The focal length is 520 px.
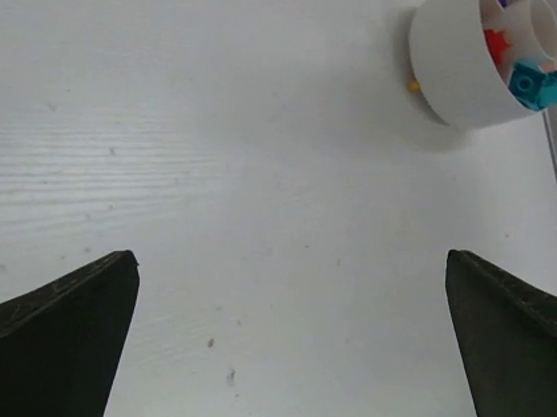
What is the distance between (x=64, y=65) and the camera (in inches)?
12.22

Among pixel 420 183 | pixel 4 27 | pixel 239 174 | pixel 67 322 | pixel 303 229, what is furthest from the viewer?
pixel 420 183

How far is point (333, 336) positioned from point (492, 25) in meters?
0.31

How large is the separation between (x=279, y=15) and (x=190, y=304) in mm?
242

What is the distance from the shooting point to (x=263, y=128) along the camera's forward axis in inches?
15.53

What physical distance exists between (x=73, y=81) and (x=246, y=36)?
14.1cm

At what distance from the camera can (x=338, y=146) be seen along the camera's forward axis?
1.445 feet

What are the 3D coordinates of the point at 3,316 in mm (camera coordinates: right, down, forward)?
(-51, 20, 99)

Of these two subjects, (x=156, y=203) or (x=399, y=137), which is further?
(x=399, y=137)

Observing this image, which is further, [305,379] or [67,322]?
[305,379]

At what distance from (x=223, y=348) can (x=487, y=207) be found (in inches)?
14.37

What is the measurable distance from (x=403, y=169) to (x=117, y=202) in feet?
0.91

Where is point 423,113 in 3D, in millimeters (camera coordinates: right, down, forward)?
(149, -97, 524)

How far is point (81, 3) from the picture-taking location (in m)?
0.32

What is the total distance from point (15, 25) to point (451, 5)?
13.93 inches

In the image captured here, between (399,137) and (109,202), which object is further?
(399,137)

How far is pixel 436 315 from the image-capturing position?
488 millimetres

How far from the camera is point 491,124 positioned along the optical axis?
1.678ft

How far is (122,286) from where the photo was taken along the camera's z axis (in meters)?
0.14

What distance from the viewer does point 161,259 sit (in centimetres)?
32.9

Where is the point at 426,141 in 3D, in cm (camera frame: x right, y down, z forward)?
(15.0, -6.8, 52.0)

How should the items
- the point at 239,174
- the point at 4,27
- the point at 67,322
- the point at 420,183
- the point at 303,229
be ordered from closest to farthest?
the point at 67,322, the point at 4,27, the point at 239,174, the point at 303,229, the point at 420,183

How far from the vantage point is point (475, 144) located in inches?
22.77
